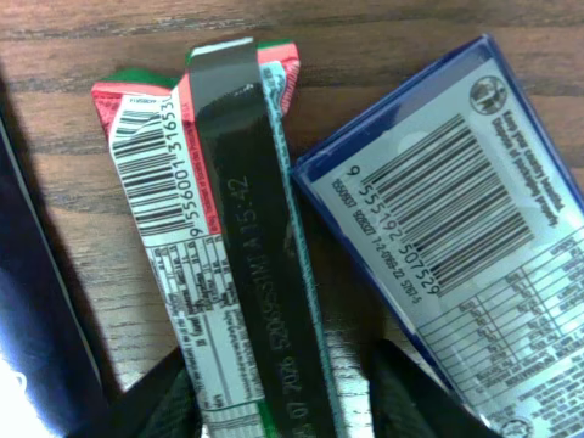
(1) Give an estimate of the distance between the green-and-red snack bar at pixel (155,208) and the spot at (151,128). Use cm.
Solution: 1.3
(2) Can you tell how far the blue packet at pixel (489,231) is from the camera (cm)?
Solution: 6.7
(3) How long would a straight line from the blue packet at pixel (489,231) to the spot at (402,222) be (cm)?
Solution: 1.5
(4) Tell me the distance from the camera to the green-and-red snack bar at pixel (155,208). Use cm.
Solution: 6.7
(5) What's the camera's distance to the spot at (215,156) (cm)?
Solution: 6.5
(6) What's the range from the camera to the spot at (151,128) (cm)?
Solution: 6.5
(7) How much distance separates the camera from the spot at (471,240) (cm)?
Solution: 6.8
